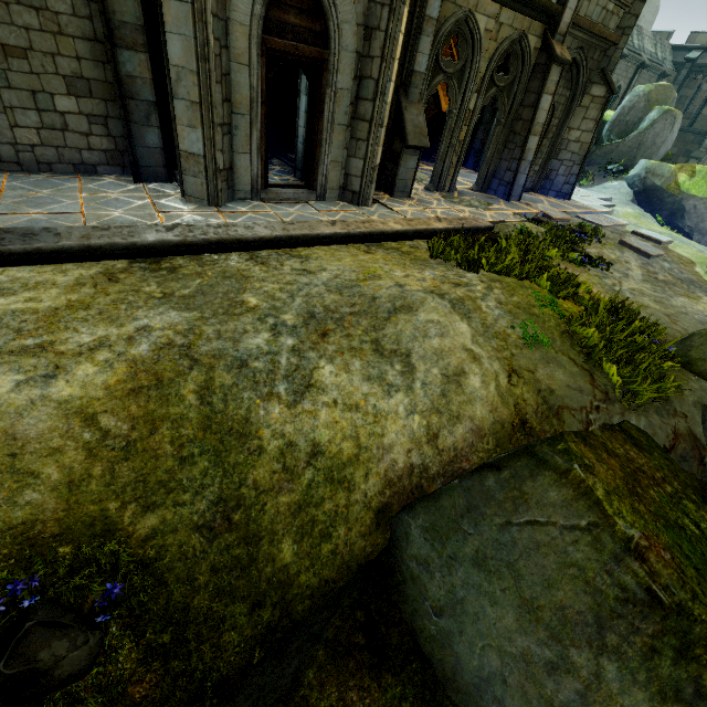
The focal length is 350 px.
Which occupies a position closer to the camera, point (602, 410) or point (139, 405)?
point (139, 405)

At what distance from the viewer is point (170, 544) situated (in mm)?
3080

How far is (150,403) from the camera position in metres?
3.49

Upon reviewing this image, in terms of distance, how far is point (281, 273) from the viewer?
5461 millimetres

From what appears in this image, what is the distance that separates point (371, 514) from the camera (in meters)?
3.79

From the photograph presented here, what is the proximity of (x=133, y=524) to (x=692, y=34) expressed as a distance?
48.5m

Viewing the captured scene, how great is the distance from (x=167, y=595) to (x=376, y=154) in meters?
8.94

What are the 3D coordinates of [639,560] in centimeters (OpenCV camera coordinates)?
(189, 137, 234)

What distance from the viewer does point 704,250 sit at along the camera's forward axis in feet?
41.9

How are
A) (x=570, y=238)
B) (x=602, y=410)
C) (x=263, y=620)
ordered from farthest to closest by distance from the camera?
1. (x=570, y=238)
2. (x=602, y=410)
3. (x=263, y=620)

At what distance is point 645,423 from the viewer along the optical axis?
171 inches

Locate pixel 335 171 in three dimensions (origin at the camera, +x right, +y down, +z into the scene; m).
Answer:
(-0.44, -4.34, 8.45)

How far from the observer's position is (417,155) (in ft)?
31.6

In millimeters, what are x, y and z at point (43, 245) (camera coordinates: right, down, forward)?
(-4051, -1408, 4621)

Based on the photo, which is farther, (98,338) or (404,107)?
(404,107)

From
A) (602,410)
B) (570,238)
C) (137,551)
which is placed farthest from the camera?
(570,238)

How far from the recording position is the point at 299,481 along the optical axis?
367 cm

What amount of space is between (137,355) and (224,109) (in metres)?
5.26

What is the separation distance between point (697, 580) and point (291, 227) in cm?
673

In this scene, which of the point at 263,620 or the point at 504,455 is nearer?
the point at 504,455

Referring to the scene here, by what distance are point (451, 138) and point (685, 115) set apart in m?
31.6

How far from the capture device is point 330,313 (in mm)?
4730

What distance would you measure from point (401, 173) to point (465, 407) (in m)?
7.94
